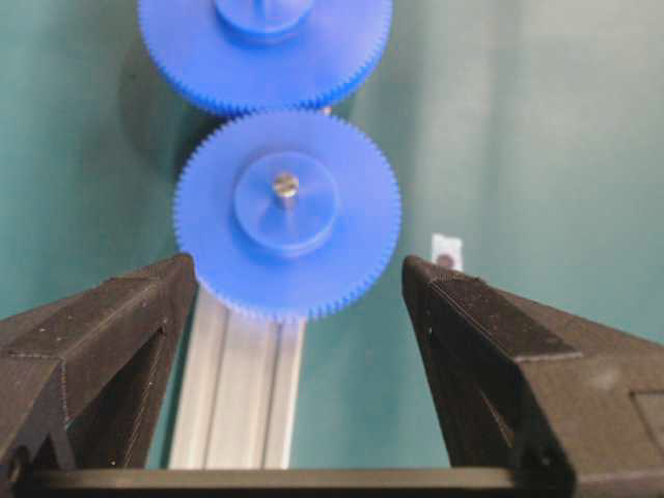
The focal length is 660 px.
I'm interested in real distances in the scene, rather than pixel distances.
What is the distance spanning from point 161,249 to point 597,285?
26.6cm

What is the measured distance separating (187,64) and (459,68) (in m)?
0.186

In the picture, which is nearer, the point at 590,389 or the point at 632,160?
the point at 590,389

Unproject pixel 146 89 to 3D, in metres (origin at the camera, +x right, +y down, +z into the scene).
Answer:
(-0.118, -0.105, 0.447)

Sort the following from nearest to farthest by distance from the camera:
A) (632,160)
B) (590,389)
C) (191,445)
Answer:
(590,389) < (191,445) < (632,160)

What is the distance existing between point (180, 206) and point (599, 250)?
0.835 ft

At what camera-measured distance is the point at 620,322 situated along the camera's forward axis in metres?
0.391

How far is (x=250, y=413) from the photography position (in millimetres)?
359

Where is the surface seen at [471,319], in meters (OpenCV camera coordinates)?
(0.027, 0.013, 0.118)

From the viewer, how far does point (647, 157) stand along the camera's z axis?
1.415 ft

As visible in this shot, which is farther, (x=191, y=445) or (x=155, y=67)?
(x=155, y=67)

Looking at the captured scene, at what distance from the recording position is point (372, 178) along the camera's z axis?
0.365 m

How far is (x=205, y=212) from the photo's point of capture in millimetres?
356

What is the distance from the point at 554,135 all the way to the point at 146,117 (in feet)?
0.890

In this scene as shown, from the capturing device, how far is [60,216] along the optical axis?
0.412 m

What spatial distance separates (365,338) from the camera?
390mm

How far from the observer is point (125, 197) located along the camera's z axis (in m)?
0.419

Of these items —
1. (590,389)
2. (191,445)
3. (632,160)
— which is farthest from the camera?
(632,160)

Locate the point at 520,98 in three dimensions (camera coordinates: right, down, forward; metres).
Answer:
(0.135, -0.099, 0.447)

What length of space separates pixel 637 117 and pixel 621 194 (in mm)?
61

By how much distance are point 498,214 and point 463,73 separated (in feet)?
0.349

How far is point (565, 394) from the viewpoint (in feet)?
0.299

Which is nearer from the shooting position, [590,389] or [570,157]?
[590,389]
